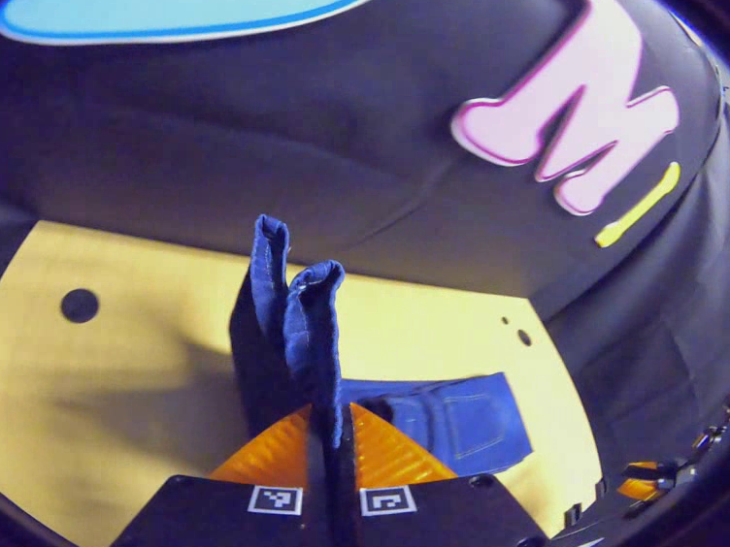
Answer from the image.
So how far away from us is the point at 525,237 in this picture? -> 40.4 cm
Which one is farther, camera-wise: the point at 527,75 or the point at 446,178? -> the point at 446,178
Checking: how far is the point at 427,134 from my camera right now? -> 23.0 cm
Looking at this photo, what's the depth of the point at 446,278? -> 48.0 cm
How far off is the point at 276,471 from whoever took this picture? -> 7.1 cm
how far away is the point at 290,214 from the camera in this shot -> 29.0 cm
